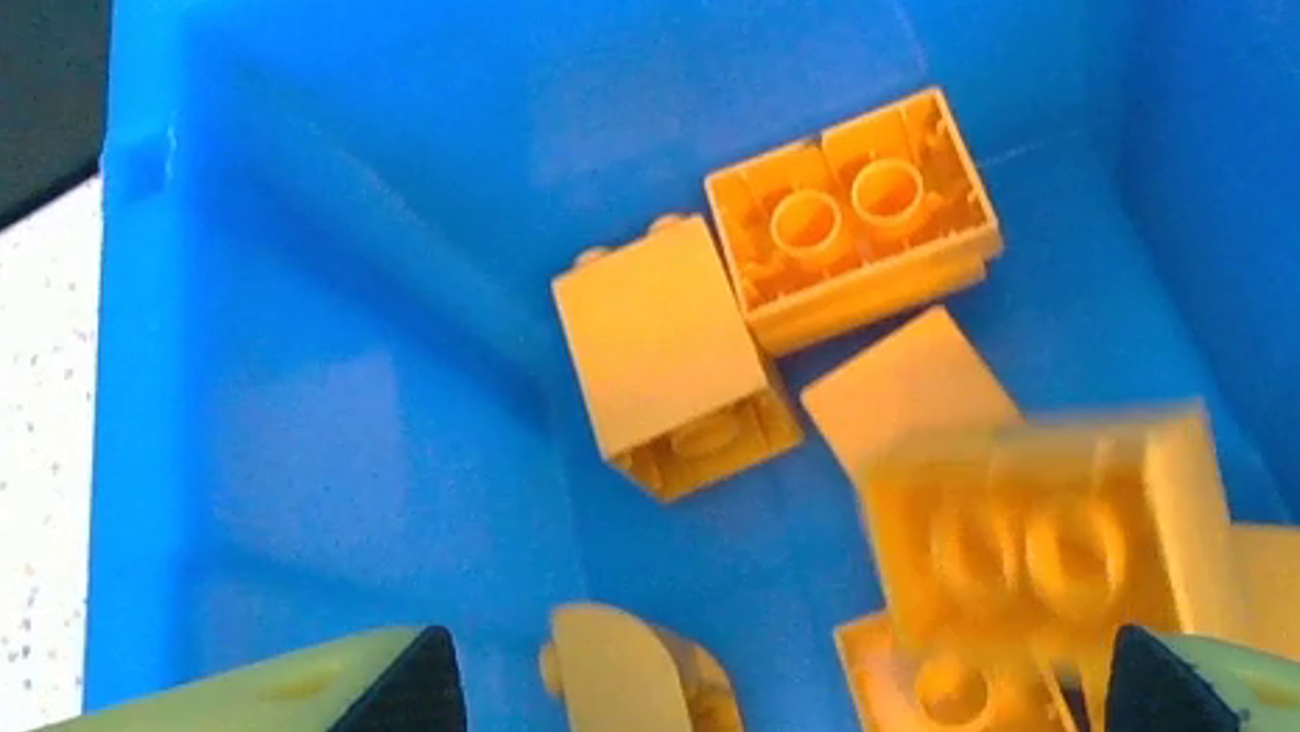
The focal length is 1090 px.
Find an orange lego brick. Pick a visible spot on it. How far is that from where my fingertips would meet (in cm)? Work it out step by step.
Where the fingertips would meet: at (783, 688), depth ≈ 9.3 cm
Orange lego brick: at (921, 381), depth ≈ 19.8 cm
Forward = object depth - fingertip depth = 19.8 - 9.3 = 10.5 cm
Right of the fingertips ≈ 2.6 cm
Down from the fingertips ≈ -1.7 cm
Straight-line distance = sqrt(forward^2 + right^2 + down^2) = sqrt(10.5^2 + 2.6^2 + (-1.7)^2) = 10.9 cm
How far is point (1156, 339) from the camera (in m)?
0.20
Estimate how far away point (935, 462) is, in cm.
15.8
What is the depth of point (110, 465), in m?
0.12
